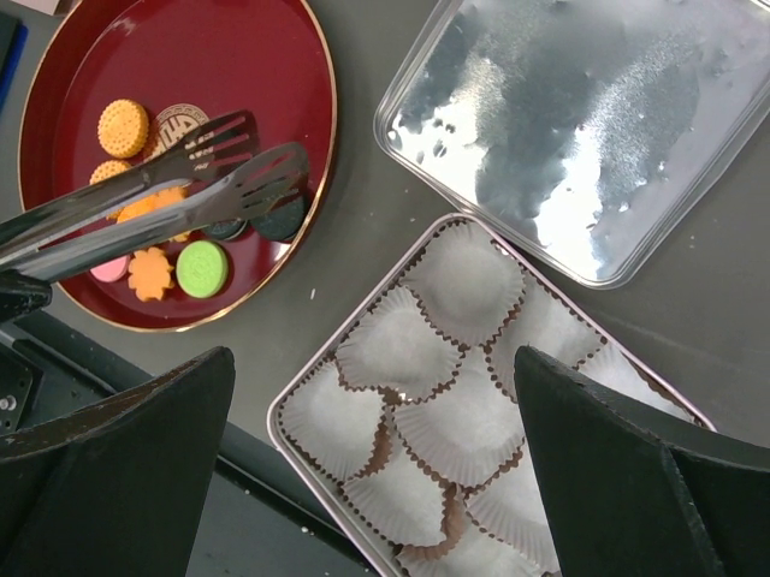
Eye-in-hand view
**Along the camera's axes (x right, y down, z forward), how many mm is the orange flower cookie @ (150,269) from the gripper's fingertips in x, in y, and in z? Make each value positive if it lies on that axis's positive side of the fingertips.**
-180, -38, 218

